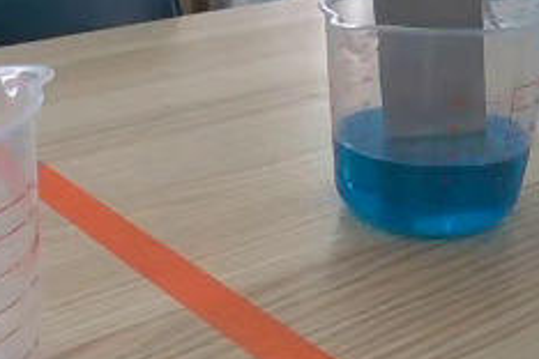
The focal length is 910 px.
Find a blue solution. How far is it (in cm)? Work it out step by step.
Position in the image: (438, 187)
Opposite edges: (337, 169), (521, 180)
Size in pixels = √((521 - 337)² + (180 - 169)²) = 184 px
Real size ≈ 7.2 cm
Distance = focal length · real size / size in pixels = 910 · 7.2 / 184 = 35.6 cm
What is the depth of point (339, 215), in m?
0.39
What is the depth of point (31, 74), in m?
0.27
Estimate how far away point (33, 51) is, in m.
0.65
